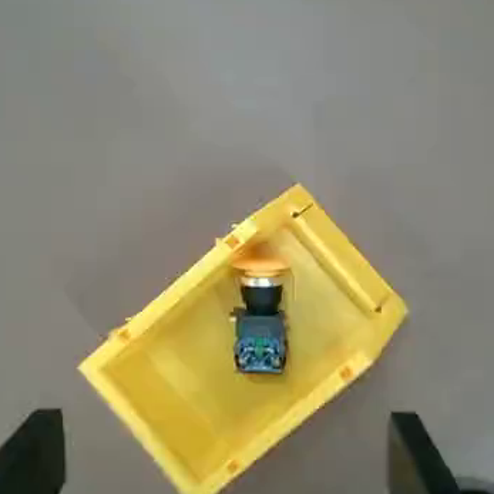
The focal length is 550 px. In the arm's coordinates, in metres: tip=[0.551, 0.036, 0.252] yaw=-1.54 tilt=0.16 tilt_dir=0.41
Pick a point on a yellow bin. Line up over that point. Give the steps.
Yellow bin: pixel (204, 417)
Where the gripper would land: (271, 319)
Offset right in the image ≈ -0.050 m
Offset up in the image ≈ -0.075 m
Image right, in the arm's axes = (cos(yaw), sin(yaw)) = (cos(-1.54), sin(-1.54)) = (0.031, -1.000)
Image up, in the arm's axes = (-sin(yaw), cos(yaw)) = (1.000, 0.031)
Move = offset right × image right + offset up × image up = -0.050 × (0.031, -1.000) + (-0.075) × (1.000, 0.031) = (-0.077, 0.048) m
Target = tip + move = (0.551, 0.036) + (-0.077, 0.048) = (0.474, 0.084) m
Length of the move = √((-0.077)² + 0.048²) = 0.091 m
Already lined up (within 0.02 m)? 0.091 ≥ 0.02, so no
